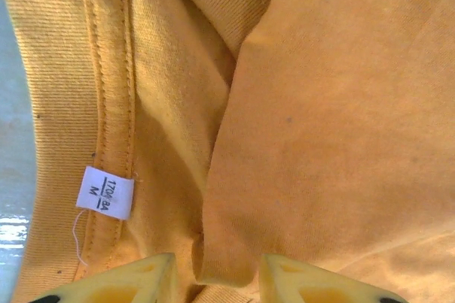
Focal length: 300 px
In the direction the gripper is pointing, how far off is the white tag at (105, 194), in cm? 0.7 centimetres
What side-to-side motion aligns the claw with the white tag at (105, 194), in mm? 36 millimetres left
